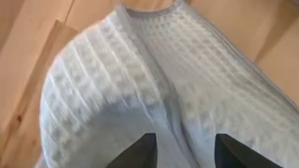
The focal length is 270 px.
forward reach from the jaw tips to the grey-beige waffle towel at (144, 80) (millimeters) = 30
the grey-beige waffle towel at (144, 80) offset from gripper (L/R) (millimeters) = 19 left
